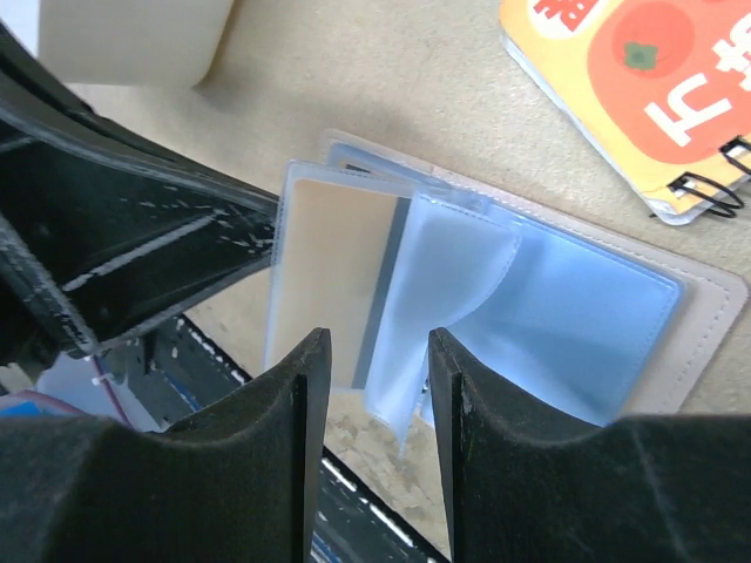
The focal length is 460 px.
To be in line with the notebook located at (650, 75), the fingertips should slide 66 millimeters to the right.
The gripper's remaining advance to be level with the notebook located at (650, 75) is 27 millimeters.
